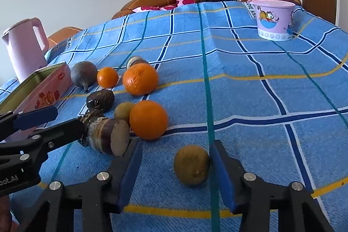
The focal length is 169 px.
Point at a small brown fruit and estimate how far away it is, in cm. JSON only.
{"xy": [191, 165], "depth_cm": 10.4}
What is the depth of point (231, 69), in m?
0.215
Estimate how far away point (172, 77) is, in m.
0.232
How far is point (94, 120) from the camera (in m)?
0.141
